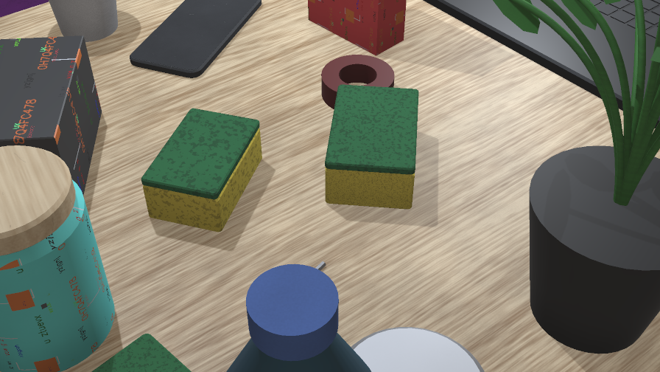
**depth from camera for the sponge @ (372,147)**
56.0 centimeters or so.

**Does the spot at pixel (102,97) or the spot at pixel (381,146) sit farther from the camera?**
It would be the spot at pixel (102,97).

**Figure out the depth difference between the spot at pixel (319,12) and the closer spot at pixel (524,185)**
Approximately 16.0 centimeters.

**How far is the spot at pixel (582,12) from me, looking through this camera?**
I'd estimate 41.9 centimeters.

**Can you tell me which is farther away, the spot at pixel (21,310) or the spot at pixel (535,161)?**
The spot at pixel (535,161) is the more distant one.

**What distance separates the spot at pixel (21,310) from the sponge @ (372,147)?**
Straight line: 25.6 centimeters.

**Could you work out the distance between the spot at pixel (381,146) and the spot at pixel (582,12)?**
Roughly 18.3 centimeters.

